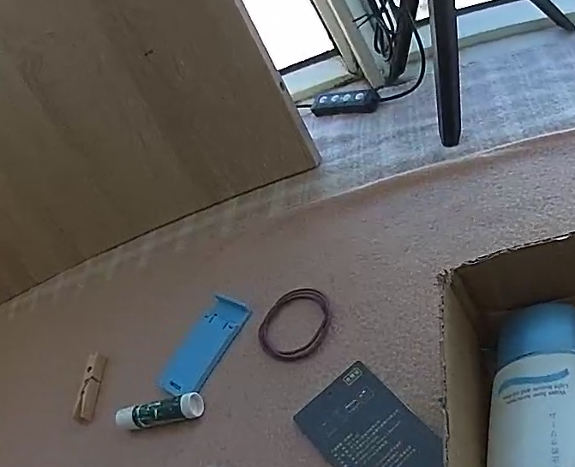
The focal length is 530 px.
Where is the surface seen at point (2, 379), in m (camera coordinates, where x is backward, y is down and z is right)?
(-0.512, 0.141, -0.322)

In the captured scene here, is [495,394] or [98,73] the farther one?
[98,73]

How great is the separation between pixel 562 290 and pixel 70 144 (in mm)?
443

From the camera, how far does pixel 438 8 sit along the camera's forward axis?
1.160ft

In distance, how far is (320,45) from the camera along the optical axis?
542 mm

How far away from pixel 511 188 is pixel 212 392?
23.5 cm

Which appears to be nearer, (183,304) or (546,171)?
(546,171)

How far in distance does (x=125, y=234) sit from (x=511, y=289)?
0.413m

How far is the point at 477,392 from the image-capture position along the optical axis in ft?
0.687

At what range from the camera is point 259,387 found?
31.3 cm

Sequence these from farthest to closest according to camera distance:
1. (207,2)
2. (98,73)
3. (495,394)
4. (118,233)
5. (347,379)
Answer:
(118,233) > (98,73) > (207,2) > (347,379) > (495,394)

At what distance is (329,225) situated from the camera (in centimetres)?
38.1

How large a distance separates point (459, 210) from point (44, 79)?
1.252 feet

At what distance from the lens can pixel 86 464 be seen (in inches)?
13.87

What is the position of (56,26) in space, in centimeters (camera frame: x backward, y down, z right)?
(-41.2, -18.9, -20.8)

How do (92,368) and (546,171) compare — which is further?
(92,368)

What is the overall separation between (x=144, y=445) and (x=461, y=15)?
48.1 centimetres

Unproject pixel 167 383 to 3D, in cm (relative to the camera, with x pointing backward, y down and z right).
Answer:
(-35.3, 10.1, -8.6)

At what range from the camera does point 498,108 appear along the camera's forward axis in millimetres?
392

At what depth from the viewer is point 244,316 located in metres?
0.360

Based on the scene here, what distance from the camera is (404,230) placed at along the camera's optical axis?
0.341 meters

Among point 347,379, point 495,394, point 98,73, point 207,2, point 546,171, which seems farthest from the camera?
point 98,73

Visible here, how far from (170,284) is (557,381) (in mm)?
331
